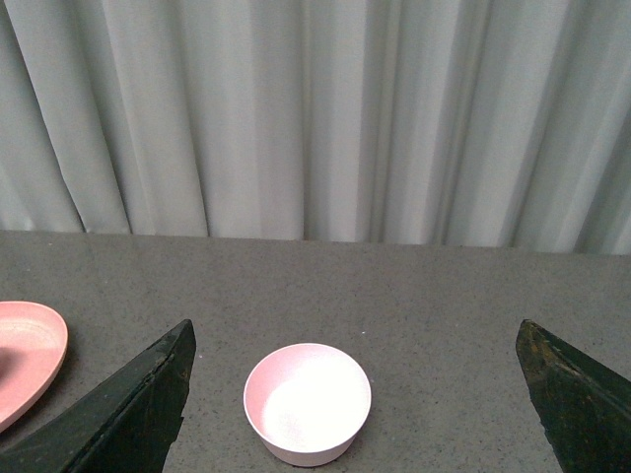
In the photo, does the pale pink bowl located at <308, 391> appear to the left of the hand?
A) Yes B) No
A

So how far away from us is the pale pink bowl located at <308, 391> in this picture?
A) 43.6 centimeters B) 24.4 centimeters C) 7.6 centimeters D) 13.6 centimeters
A

